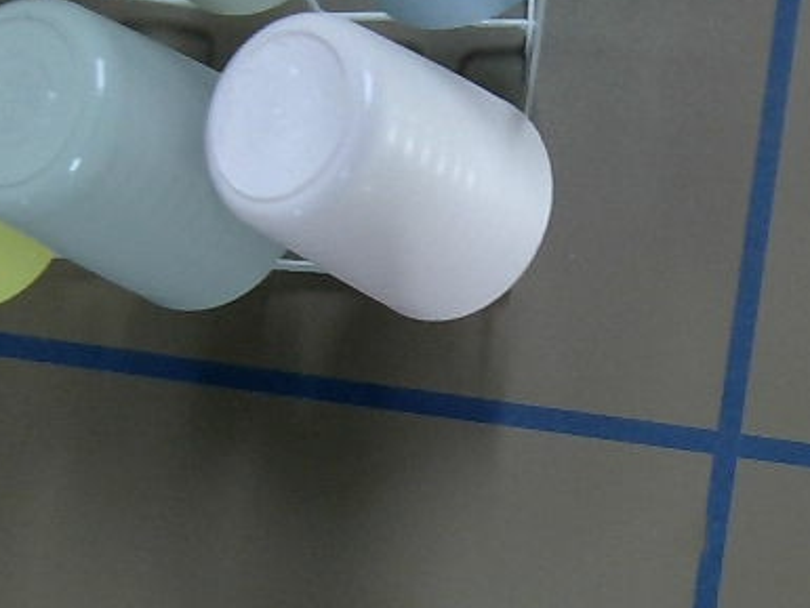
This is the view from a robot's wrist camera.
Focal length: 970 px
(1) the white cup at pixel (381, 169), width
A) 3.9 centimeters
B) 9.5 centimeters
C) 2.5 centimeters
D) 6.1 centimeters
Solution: D
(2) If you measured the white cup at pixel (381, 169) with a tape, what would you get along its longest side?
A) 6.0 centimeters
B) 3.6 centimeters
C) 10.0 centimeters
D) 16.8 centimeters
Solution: C
